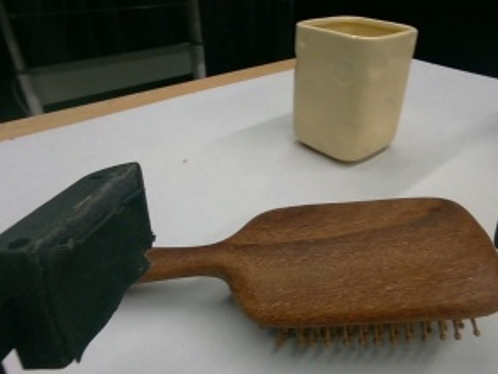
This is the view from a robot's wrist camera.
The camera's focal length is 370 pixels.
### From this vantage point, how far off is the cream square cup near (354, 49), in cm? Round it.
28

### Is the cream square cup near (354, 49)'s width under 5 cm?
no

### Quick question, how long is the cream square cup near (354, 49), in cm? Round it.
14

